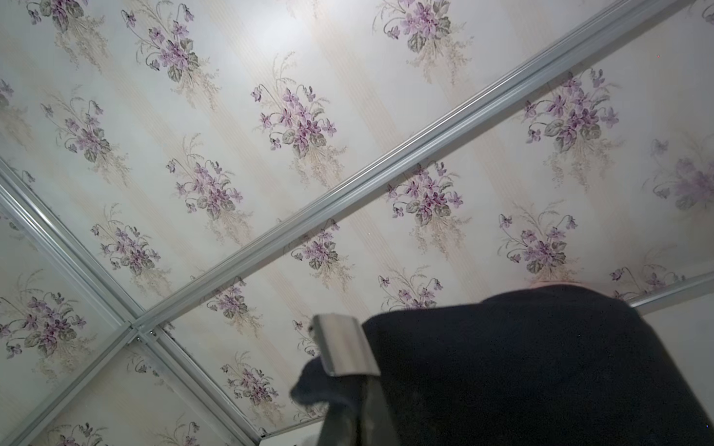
From where this photo was taken, how far away is the point at (602, 282)?
[A] 36.2 centimetres [B] 55.8 centimetres [C] 132.5 centimetres [D] 86.0 centimetres
Answer: B
How far into the scene is the point at (142, 356), counting from the camera?
[A] 33.7 centimetres [B] 72.0 centimetres
Answer: B
What's the distance to the point at (357, 138) from the camera position?
[A] 33.6 centimetres [B] 51.9 centimetres [C] 80.3 centimetres [D] 124.1 centimetres
Answer: B
Which one's nearer, the point at (551, 35) or the point at (451, 270)?
[A] the point at (551, 35) [B] the point at (451, 270)
Answer: A
What's the z-distance of the point at (322, 3) from the camera?
[A] 29.3 centimetres [B] 44.5 centimetres
Answer: B
What is the distance between the camera and the point at (95, 401)?
[A] 29.6 centimetres [B] 62.6 centimetres
Answer: B
How far do you reckon the point at (322, 3) is from the point at (551, 35)?
[A] 20.7 centimetres [B] 31.0 centimetres
Answer: B
